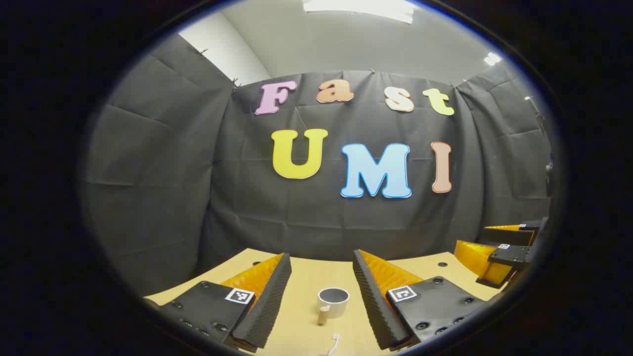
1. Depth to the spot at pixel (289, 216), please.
The estimated depth of the spot at pixel (289, 216) from the camera is 54.0 cm.
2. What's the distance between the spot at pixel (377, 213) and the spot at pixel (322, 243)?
From the spot at pixel (377, 213) to the spot at pixel (322, 243) it is 22.5 cm.
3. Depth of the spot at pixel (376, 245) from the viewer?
In camera coordinates, the spot at pixel (376, 245) has a depth of 50.0 cm.
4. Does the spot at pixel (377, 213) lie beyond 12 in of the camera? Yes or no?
yes
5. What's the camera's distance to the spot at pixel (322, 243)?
The spot at pixel (322, 243) sits 52.4 cm from the camera.
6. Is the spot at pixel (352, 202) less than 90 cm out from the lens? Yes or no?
yes
